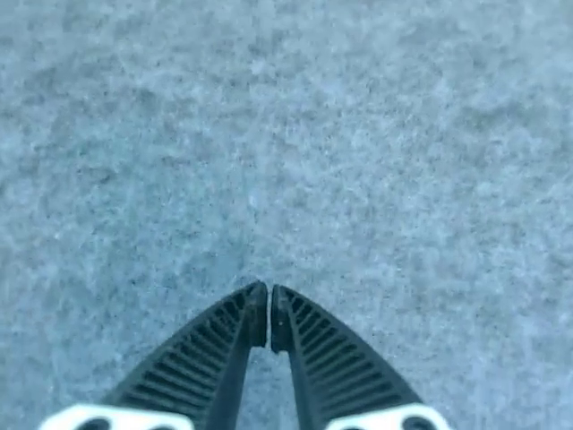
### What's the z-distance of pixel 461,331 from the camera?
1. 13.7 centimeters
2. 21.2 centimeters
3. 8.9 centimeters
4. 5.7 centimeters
1. 13.7 centimeters

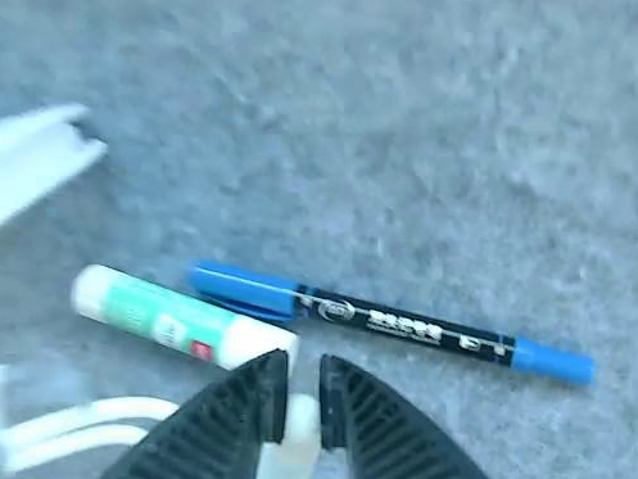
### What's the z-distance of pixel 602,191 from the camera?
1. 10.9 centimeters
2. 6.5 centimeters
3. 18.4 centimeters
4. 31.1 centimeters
3. 18.4 centimeters

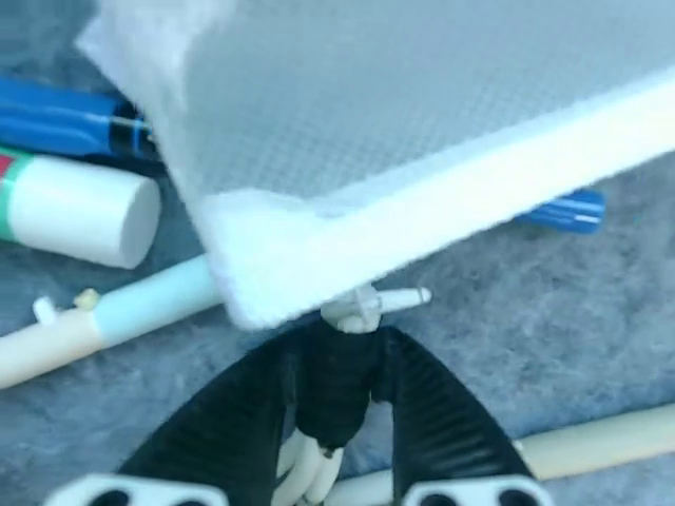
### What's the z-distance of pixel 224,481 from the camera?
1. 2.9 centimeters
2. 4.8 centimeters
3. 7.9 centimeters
3. 7.9 centimeters

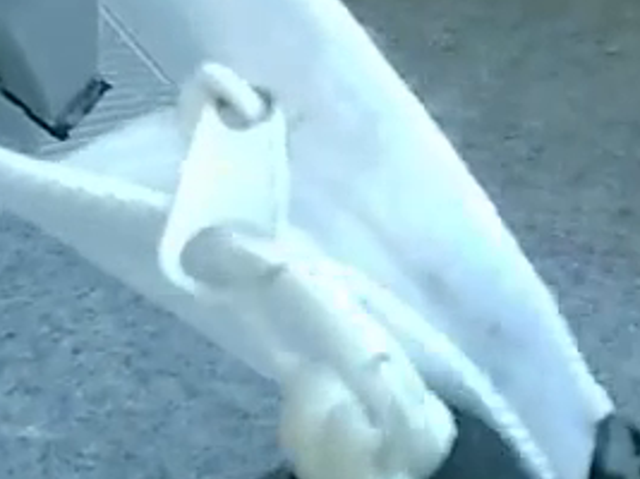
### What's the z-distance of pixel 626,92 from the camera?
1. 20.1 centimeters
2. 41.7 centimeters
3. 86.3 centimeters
2. 41.7 centimeters

